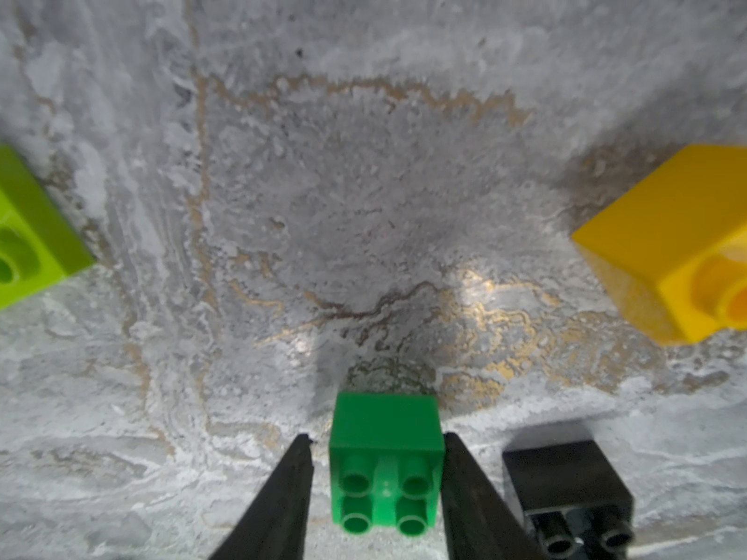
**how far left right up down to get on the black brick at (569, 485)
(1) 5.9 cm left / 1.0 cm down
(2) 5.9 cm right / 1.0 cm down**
2

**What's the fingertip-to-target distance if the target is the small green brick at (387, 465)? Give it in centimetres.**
1.2 cm

